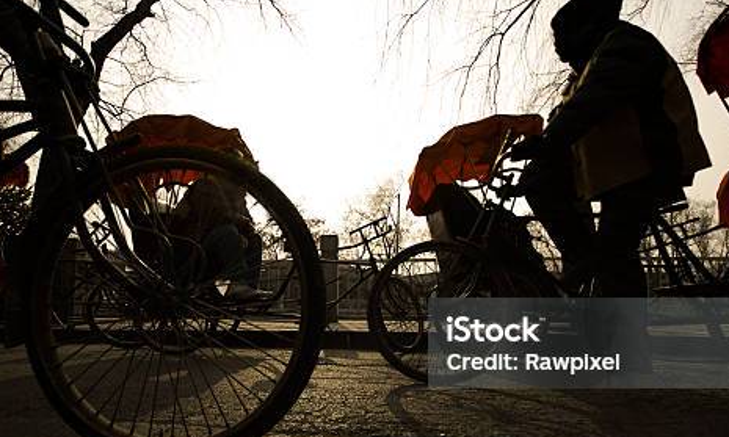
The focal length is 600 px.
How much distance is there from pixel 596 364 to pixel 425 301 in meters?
1.29

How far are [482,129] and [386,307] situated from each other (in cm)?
371

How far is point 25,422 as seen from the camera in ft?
7.15

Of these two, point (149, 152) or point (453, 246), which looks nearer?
point (149, 152)

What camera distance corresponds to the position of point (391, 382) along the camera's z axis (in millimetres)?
3559

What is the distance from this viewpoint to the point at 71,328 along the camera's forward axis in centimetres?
209

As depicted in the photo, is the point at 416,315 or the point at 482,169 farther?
the point at 482,169

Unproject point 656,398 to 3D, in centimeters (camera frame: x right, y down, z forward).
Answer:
(141, 88, 291)

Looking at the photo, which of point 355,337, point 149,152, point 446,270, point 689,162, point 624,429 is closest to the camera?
point 149,152

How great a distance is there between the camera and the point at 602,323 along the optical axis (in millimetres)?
3464

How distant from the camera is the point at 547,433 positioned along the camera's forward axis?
2207 mm

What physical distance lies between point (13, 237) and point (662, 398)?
361 cm

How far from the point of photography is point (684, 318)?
14.3 ft

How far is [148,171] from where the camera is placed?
1838 millimetres

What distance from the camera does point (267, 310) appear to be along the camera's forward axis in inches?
87.7

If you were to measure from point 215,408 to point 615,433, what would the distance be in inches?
62.8

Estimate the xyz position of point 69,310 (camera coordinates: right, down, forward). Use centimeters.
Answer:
(-121, 38, 238)

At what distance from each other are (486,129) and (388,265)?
3.75m

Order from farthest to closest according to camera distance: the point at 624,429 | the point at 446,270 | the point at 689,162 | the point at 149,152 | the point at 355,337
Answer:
the point at 355,337 → the point at 446,270 → the point at 689,162 → the point at 624,429 → the point at 149,152

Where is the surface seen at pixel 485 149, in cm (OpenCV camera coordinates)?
(142, -81, 714)

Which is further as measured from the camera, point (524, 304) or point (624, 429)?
point (524, 304)

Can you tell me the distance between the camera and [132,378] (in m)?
3.25

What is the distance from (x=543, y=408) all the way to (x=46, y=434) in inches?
80.5
